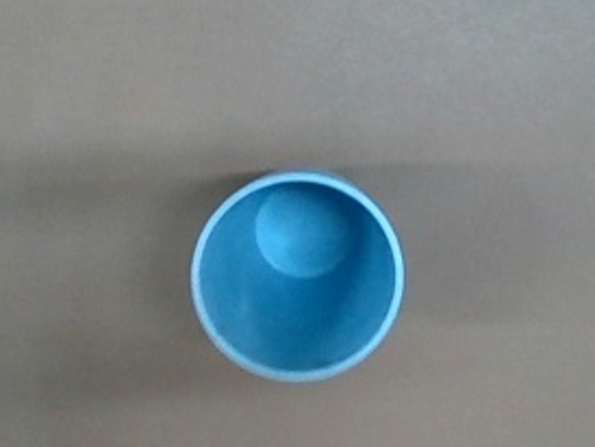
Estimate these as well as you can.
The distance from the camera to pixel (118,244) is 0.407 meters.
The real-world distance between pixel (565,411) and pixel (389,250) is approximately 0.147 meters.
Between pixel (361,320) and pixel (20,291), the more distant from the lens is pixel (20,291).
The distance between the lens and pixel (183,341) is 0.412 meters.
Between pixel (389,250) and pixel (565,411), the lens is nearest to pixel (389,250).
